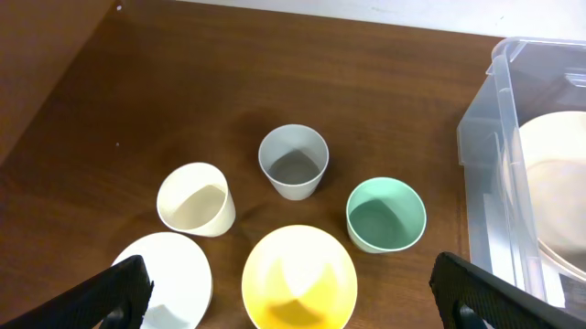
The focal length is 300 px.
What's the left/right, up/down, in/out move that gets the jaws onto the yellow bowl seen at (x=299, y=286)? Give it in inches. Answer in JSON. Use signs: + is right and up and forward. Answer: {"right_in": 0.3, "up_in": -8.3, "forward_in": 7.1}
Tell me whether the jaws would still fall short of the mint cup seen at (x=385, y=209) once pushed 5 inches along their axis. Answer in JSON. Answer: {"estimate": true}
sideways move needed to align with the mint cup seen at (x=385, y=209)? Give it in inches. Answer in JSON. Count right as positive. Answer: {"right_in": 4.5}
